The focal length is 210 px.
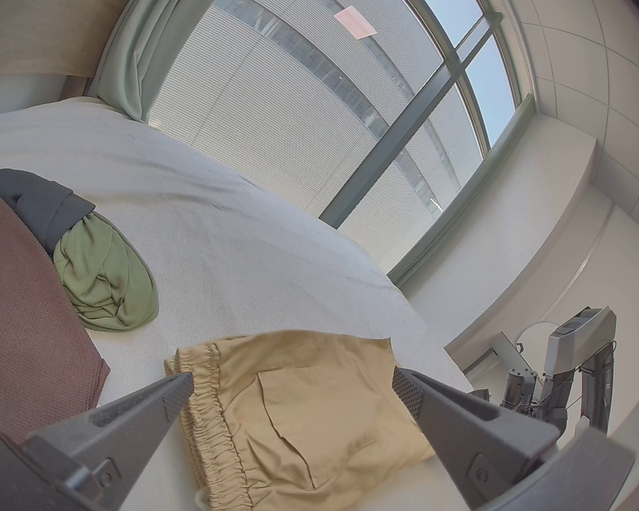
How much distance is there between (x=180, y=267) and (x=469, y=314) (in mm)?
2142

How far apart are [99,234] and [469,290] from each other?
2253 millimetres

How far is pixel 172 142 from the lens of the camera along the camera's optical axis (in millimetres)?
678

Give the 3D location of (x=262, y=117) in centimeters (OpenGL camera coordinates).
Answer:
(-28.5, 75.3, -101.3)

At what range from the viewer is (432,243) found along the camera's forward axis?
1930 millimetres

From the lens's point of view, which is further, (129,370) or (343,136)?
(343,136)

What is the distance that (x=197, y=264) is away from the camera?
29.0cm

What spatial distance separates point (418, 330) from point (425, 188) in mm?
1307

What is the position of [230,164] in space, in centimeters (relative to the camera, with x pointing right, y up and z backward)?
(-49.0, 52.4, -108.8)

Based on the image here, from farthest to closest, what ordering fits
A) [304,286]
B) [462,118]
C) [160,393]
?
1. [462,118]
2. [304,286]
3. [160,393]

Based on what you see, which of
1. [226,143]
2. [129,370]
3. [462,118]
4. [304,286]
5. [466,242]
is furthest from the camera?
[466,242]

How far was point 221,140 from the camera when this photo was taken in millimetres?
983

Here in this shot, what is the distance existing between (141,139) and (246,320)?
68.5 cm

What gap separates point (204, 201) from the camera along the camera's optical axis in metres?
0.465

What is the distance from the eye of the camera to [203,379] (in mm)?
128

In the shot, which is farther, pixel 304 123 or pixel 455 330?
pixel 455 330

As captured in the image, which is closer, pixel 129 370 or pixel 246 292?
pixel 129 370

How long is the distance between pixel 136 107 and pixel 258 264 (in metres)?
0.918

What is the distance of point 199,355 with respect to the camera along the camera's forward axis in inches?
5.22

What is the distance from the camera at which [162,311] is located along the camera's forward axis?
19.3cm

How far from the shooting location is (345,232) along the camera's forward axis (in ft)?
5.405

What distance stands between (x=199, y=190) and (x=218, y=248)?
0.241 metres

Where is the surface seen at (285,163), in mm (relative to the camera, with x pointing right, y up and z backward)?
(-197, 564, -1236)
